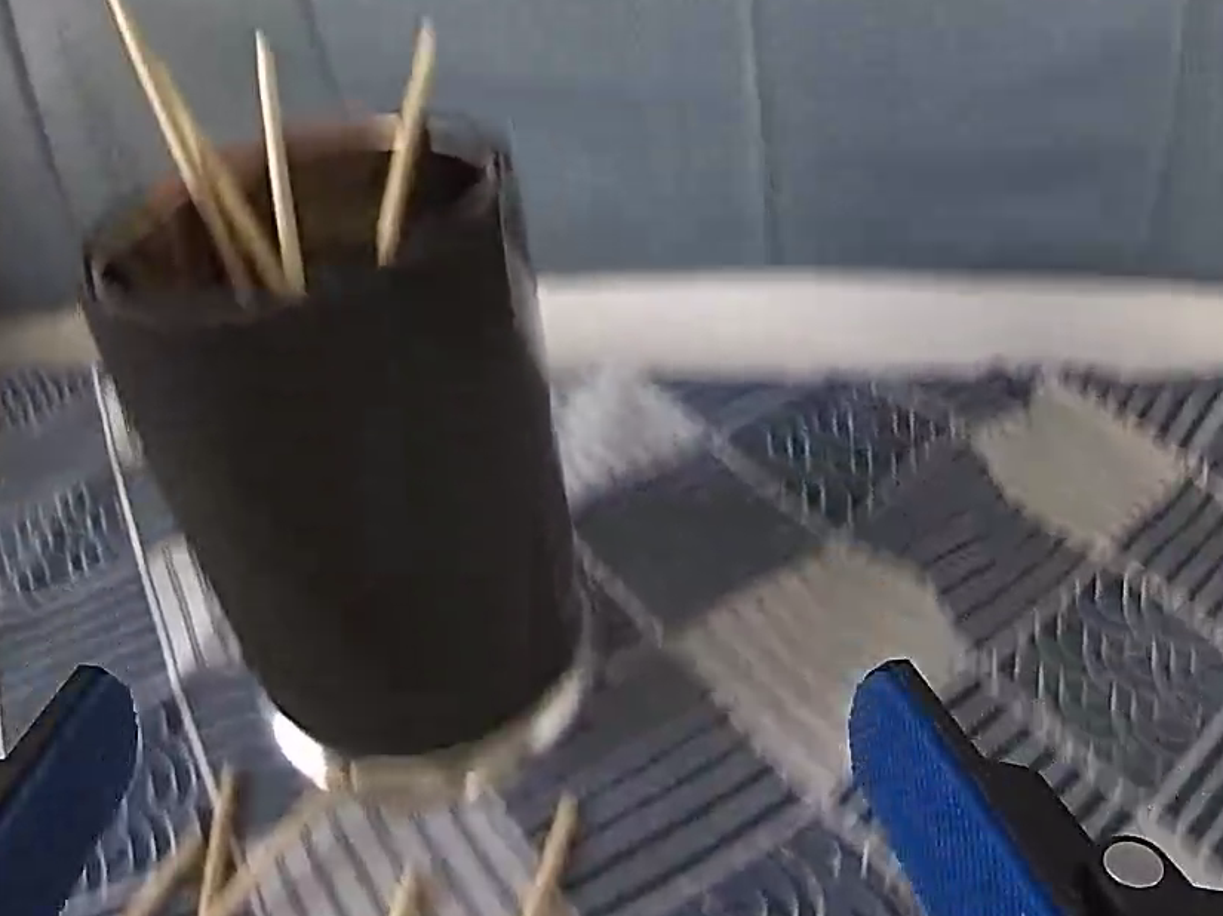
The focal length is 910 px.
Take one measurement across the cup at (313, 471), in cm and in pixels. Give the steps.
Real span ≈ 9.5 cm
Opposite edges: (167, 499), (552, 427)
Span in pixels = √((552 − 167)² + (499 − 427)²) = 392 px
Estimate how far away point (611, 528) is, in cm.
33.1
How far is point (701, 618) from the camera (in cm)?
28.9
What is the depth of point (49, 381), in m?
0.502
